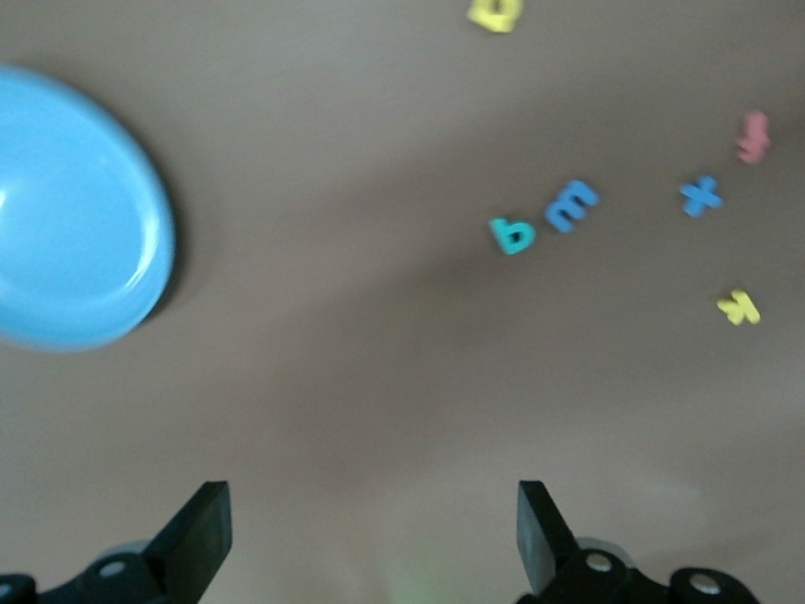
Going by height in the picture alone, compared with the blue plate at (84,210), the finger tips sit lower.
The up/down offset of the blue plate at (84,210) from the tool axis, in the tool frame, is 5 in up.
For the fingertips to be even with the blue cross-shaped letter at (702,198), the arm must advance 9 in.
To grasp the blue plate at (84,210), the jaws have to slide left.
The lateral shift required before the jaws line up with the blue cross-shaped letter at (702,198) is 9 in right.
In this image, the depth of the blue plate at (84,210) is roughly 14 in.
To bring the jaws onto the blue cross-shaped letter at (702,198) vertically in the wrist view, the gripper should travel 5 in up.
